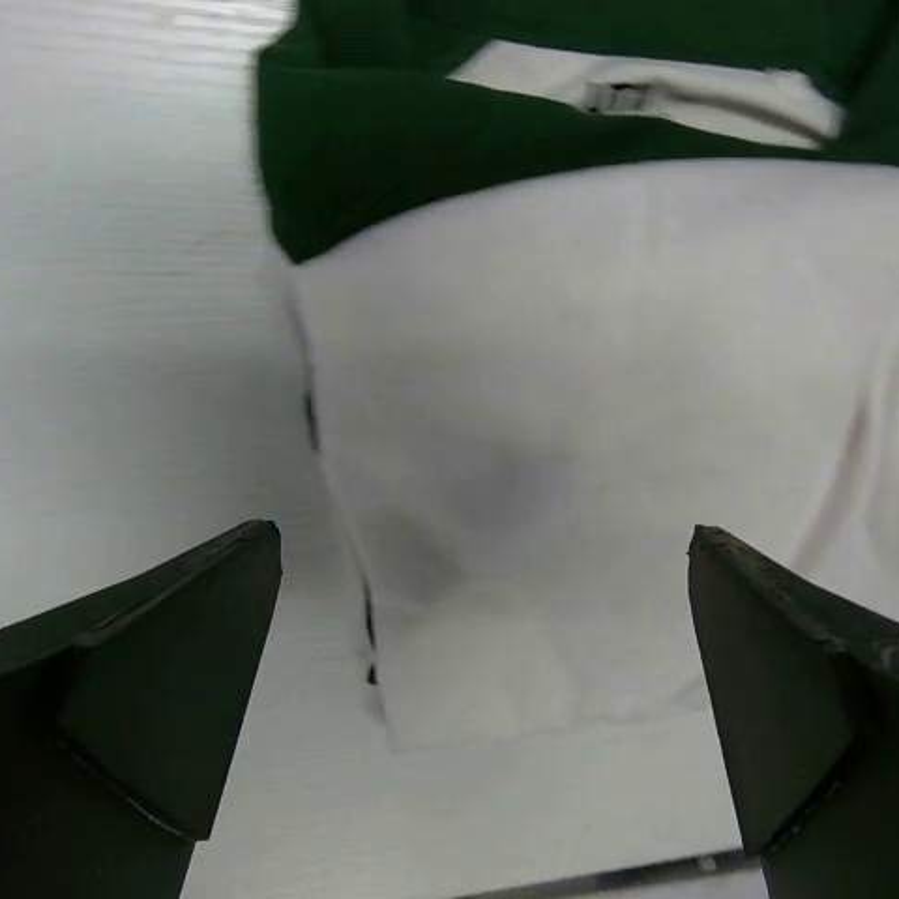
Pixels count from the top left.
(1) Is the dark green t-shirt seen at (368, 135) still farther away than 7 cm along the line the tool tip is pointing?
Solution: yep
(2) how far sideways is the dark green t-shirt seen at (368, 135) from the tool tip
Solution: Something like 3.2 cm to the left.
